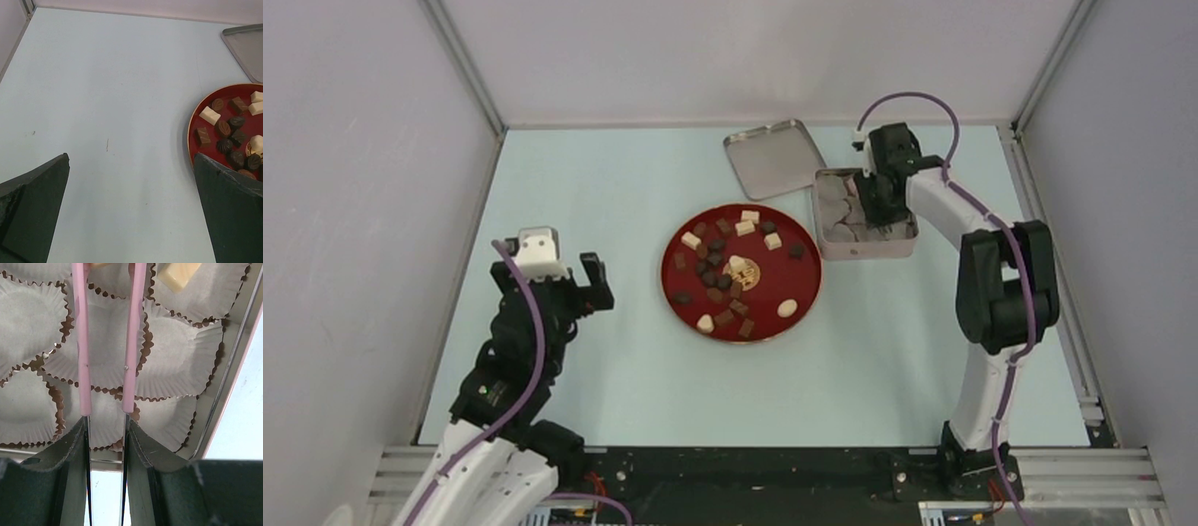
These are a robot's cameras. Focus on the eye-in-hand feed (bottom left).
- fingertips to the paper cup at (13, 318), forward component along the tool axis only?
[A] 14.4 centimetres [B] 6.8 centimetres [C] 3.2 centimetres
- [B] 6.8 centimetres
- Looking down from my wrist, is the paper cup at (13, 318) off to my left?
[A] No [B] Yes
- [B] Yes
